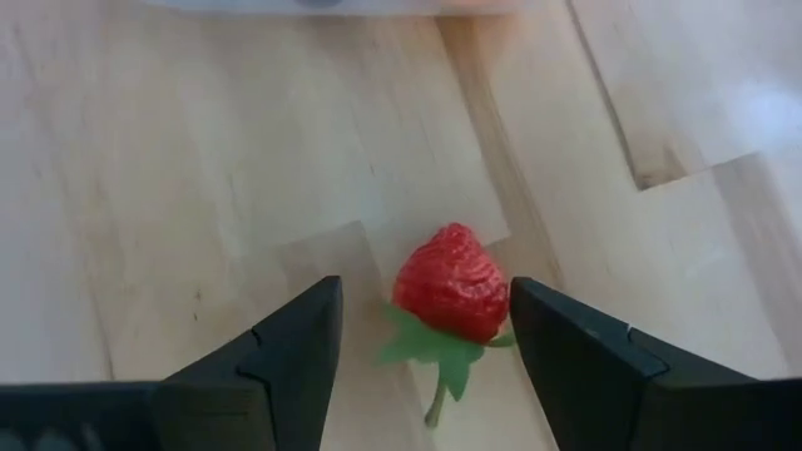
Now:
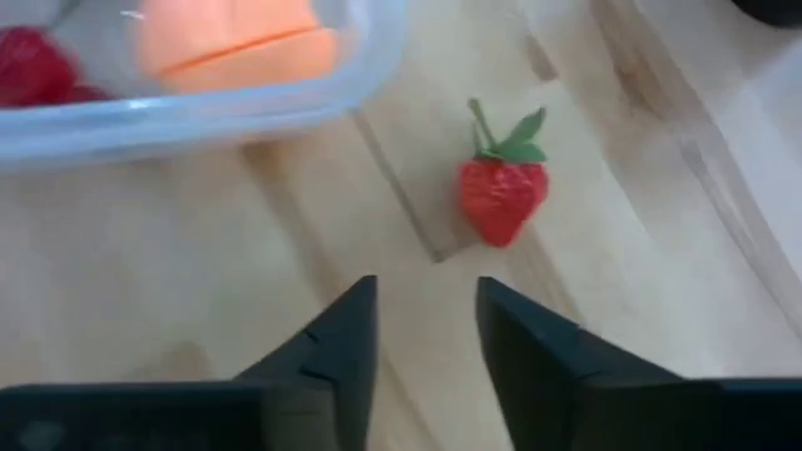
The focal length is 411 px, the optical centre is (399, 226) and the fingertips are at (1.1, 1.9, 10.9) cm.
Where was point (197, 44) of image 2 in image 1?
out of view
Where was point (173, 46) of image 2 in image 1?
out of view
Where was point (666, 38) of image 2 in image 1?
out of view
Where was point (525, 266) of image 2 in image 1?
[749, 213]
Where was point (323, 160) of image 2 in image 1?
[525, 48]
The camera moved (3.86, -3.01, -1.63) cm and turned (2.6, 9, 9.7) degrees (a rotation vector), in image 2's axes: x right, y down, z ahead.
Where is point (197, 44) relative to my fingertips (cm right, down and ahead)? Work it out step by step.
In image 1: out of view, so can't triangulate
Estimated depth ~ 12.4 cm
Right of the camera ~ -6.2 cm
Down from the camera ~ -5.6 cm
From the fingertips = (right, down, depth) - fingertips = (-6.2, -5.6, 12.4) - (1.1, 1.9, 10.9) = (-7.3, -7.5, 1.5) cm
If I closed now, would that point be between the fingertips? no
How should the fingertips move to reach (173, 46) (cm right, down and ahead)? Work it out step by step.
In image 1: out of view, so can't triangulate
Estimated depth ~ 12.5 cm
Right of the camera = (x - centre x) * depth / focal length = (173 - 399) * 12.5 / 411 = -6.9 cm
Down from the camera = (y - centre y) * depth / focal length = (46 - 226) * 12.5 / 411 = -5.5 cm
From the fingertips = (right, down, depth) - fingertips = (-6.9, -5.5, 12.5) - (1.1, 1.9, 10.9) = (-8.0, -7.4, 1.6) cm
If I closed now, would that point be between the fingertips? no
